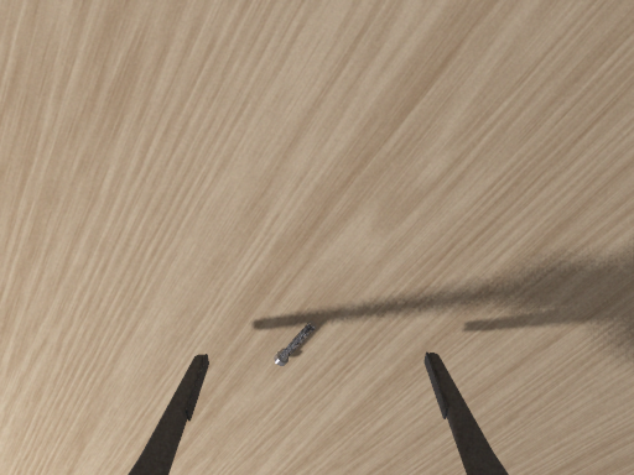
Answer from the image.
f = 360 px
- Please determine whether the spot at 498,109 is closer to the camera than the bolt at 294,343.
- yes
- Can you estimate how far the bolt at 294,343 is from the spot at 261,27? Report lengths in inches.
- 4.6 in
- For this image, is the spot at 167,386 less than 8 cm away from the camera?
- no
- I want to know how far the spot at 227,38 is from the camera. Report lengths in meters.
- 0.104 m
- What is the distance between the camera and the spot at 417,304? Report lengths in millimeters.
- 147 mm
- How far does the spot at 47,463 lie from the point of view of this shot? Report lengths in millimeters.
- 203 mm
